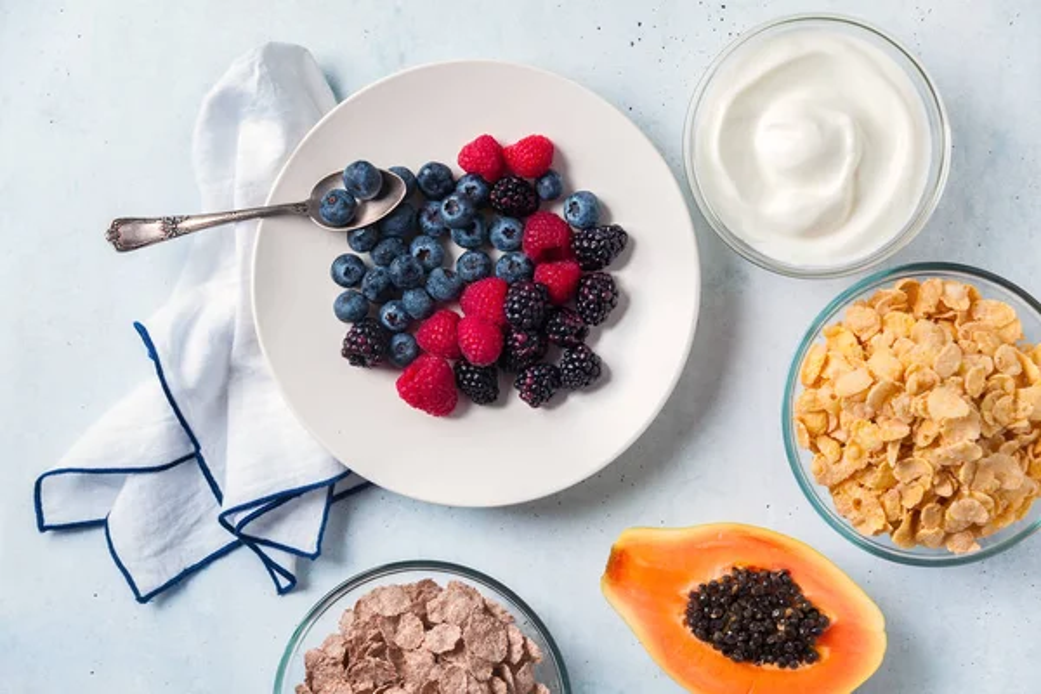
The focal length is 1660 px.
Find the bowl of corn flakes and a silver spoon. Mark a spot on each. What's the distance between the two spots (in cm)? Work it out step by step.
Bowl of corn flakes: pixel (922, 415), depth ≈ 70.9 cm
Silver spoon: pixel (309, 207), depth ≈ 77.2 cm
Offset across the image ≈ 28.6 cm
Depth offset = 77.2 − 70.9 = 6.3 cm
Distance = √(offset across the image² + depth offset²) = √(28.6² + 6.3²) = 29.3 cm
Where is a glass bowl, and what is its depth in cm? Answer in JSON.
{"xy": [930, 115], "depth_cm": 76.6}
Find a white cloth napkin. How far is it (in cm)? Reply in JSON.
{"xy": [212, 377], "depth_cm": 79.8}
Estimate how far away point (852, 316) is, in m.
0.738
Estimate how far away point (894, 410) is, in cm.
71.3
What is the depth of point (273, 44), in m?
0.785
